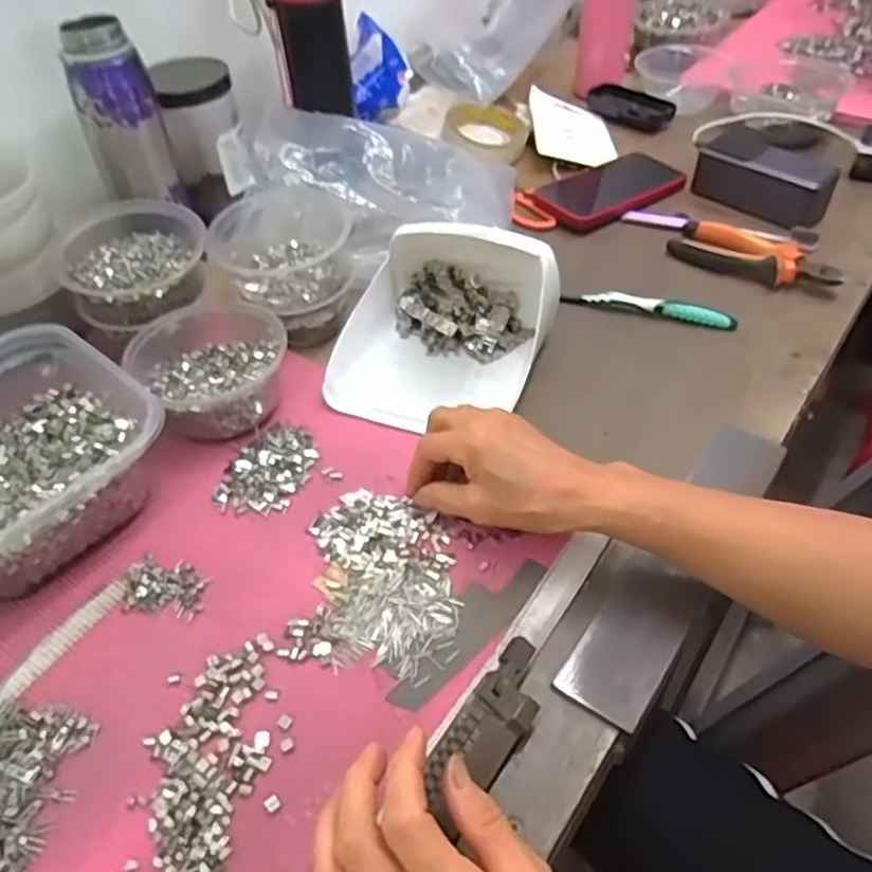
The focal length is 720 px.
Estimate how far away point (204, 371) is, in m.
0.532
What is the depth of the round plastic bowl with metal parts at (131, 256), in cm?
58.6
